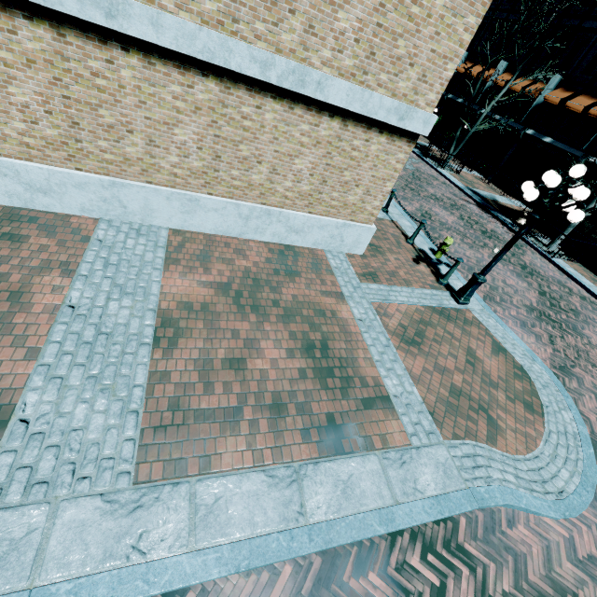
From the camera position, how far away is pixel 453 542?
3.85 metres

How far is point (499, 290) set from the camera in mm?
9695

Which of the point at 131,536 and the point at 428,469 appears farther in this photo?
the point at 428,469

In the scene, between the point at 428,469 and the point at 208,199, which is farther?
the point at 208,199

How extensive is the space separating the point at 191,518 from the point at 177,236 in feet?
16.8

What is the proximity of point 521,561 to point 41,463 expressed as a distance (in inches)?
233

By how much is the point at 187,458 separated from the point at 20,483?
1522mm

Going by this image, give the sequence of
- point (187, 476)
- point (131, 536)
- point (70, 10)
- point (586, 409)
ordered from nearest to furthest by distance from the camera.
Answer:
point (131, 536)
point (187, 476)
point (70, 10)
point (586, 409)

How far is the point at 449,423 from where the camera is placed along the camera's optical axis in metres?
5.04

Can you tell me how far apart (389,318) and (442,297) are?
233 cm

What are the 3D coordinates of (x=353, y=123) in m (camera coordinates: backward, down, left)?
(-5.91, -3.46, -1.08)

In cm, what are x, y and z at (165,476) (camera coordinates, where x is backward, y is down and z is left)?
(-331, 197, 148)

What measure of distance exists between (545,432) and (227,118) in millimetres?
8346

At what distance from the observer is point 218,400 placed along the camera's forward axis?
13.5ft

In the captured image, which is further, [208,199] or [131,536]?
[208,199]

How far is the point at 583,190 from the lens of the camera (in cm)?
565

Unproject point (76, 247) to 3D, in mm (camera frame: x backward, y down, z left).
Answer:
(-5309, -904, 3940)

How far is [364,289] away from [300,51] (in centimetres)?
468

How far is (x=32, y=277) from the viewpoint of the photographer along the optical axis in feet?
15.1

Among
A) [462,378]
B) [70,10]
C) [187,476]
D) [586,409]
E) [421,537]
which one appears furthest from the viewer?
[586,409]

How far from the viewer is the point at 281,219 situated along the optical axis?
6.98 meters

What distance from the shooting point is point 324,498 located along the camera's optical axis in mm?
3615

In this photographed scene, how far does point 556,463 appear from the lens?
17.2ft
